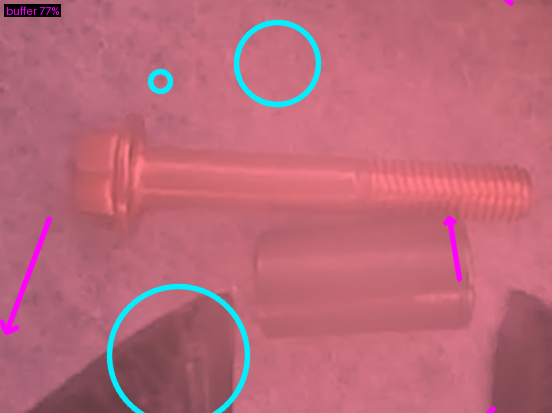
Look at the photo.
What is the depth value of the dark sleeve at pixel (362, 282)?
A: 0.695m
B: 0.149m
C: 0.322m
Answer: B: 0.149m
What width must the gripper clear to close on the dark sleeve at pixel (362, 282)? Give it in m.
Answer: 0.018m
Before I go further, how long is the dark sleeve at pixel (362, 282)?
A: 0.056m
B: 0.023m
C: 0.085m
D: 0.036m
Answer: D: 0.036m
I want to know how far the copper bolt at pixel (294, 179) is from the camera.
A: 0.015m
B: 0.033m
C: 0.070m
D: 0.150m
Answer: D: 0.150m
